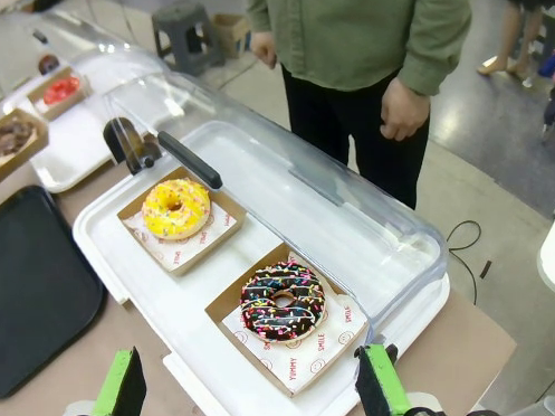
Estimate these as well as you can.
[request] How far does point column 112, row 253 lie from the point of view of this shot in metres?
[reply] 0.520
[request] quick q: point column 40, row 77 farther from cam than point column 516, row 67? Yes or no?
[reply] no
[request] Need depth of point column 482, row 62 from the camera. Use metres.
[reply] 2.106
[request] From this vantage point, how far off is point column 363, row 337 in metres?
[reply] 0.410
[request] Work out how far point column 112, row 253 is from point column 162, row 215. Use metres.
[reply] 0.091
